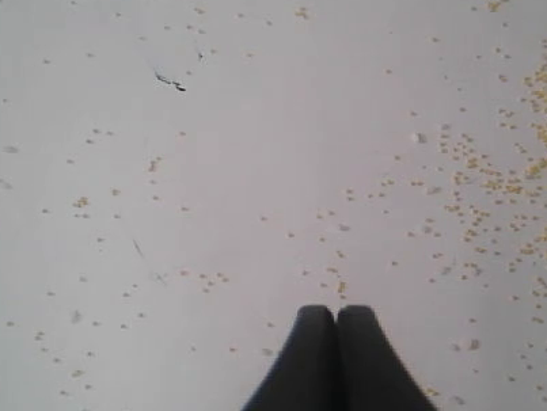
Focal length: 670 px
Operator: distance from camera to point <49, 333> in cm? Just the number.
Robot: 27.6
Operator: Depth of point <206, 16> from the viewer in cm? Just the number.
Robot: 28.2
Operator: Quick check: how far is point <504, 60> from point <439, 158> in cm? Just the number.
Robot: 4.9
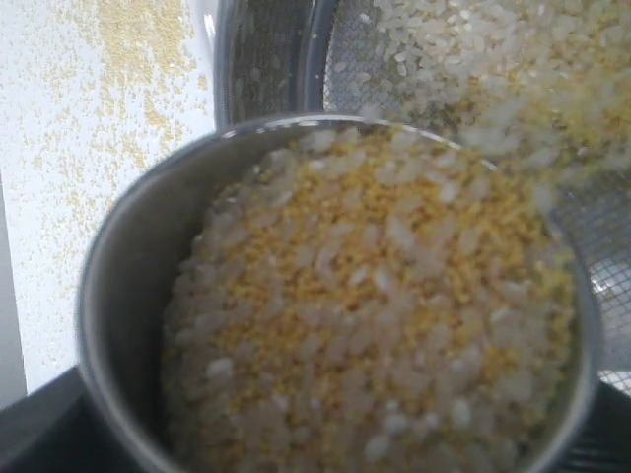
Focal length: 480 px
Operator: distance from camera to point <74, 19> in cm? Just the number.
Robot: 32.6
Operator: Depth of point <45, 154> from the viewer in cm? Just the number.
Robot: 39.2
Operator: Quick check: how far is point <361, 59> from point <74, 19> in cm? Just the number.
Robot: 24.3
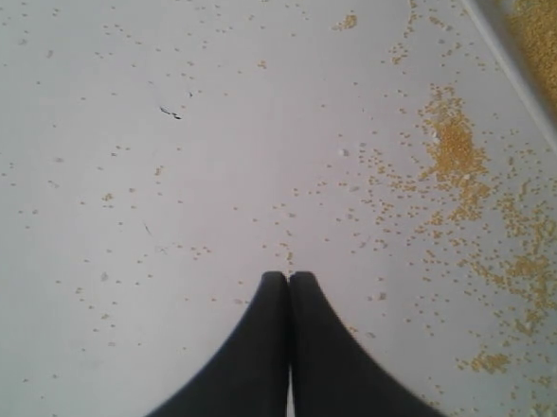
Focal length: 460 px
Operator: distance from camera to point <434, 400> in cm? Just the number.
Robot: 26.1
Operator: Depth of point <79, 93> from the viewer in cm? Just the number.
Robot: 27.7
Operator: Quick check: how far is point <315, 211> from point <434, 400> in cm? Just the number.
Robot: 12.0
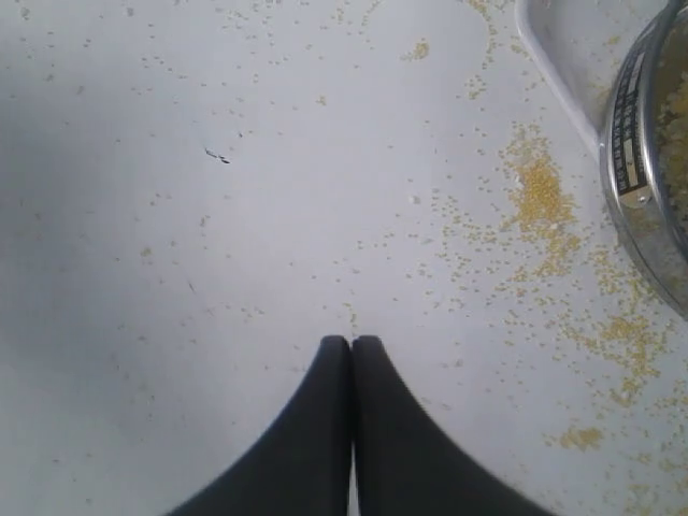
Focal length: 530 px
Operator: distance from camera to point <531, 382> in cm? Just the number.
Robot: 26.0
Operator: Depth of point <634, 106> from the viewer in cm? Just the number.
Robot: 22.9
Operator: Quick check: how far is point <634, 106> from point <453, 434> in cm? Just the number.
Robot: 17.1
